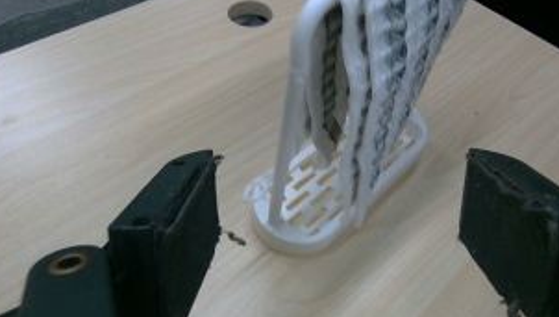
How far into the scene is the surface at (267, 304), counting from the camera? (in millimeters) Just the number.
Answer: 259
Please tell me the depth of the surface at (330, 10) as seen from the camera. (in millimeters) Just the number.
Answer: 135
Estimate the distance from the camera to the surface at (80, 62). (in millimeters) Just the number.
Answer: 380
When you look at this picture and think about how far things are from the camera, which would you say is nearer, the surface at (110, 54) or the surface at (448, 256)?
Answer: surface at (448, 256)
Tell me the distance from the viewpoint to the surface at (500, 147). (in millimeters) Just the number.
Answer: 349
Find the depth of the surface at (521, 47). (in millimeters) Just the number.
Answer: 434
